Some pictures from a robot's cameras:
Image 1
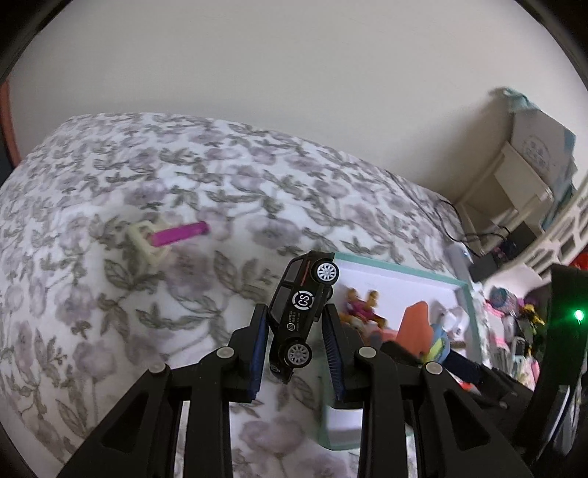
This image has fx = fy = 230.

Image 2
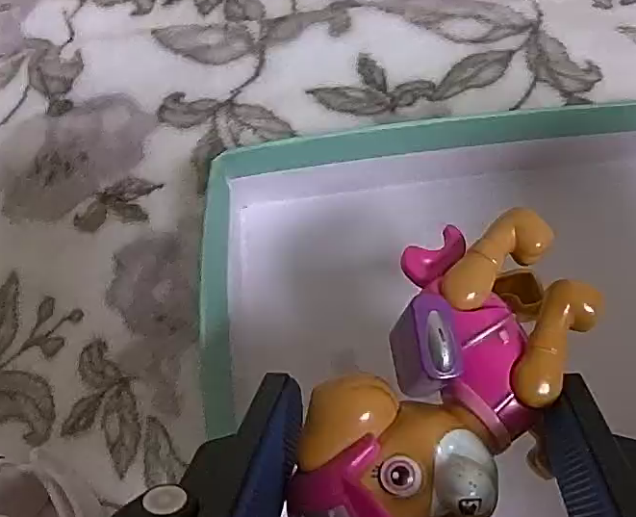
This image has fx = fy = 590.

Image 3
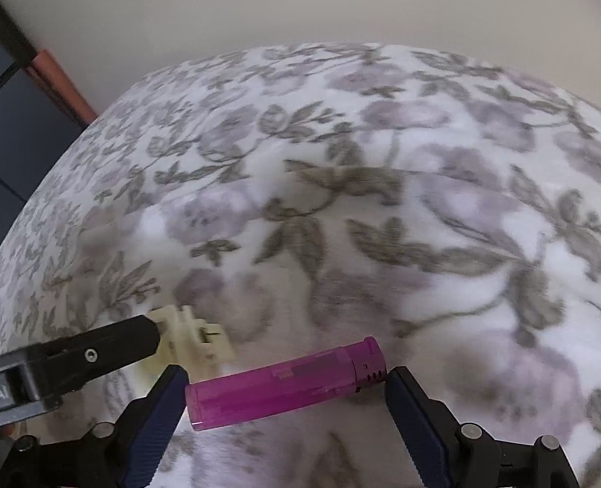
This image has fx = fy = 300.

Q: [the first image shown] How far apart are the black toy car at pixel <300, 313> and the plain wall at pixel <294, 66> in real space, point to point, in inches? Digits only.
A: 19.7
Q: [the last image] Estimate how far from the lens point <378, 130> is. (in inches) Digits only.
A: 8.0
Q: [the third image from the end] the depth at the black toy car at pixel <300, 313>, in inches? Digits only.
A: 4.3
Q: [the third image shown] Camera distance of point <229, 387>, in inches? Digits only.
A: 4.0
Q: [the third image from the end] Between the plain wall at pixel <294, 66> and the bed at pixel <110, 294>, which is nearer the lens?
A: bed
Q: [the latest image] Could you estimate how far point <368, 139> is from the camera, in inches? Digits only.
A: 7.8
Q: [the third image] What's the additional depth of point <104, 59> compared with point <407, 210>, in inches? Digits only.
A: 21.0
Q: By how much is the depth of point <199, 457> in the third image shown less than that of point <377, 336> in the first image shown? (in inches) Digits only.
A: 3.7
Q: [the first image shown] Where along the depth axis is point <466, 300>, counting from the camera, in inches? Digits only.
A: 12.6
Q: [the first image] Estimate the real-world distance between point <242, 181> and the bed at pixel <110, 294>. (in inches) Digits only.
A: 9.8
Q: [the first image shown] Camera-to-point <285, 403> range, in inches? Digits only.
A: 7.7
